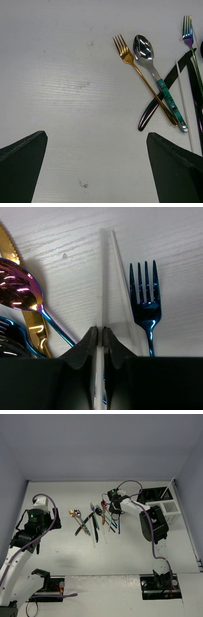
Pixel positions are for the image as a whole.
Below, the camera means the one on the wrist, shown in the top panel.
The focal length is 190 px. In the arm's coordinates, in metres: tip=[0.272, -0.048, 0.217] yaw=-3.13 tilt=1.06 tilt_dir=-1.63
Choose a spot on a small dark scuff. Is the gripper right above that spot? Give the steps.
Small dark scuff: at (82, 184)
Where the gripper would land: (88, 141)
Offset right in the image ≈ -0.009 m
Offset up in the image ≈ -0.076 m
Image right, in the arm's axes = (cos(yaw), sin(yaw)) = (cos(-3.13), sin(-3.13)) = (-1.000, -0.012)
Image up, in the arm's axes = (-sin(yaw), cos(yaw)) = (0.012, -1.000)
Move = offset right × image right + offset up × image up = -0.009 × (-1.000, -0.012) + (-0.076) × (0.012, -1.000) = (0.008, 0.076) m
Target = tip + move = (0.272, -0.048) + (0.008, 0.076) = (0.280, 0.028) m
Distance to move = √(0.008² + 0.076²) = 0.076 m
Lined up (within 0.02 m)? 0.076 ≥ 0.02, so no
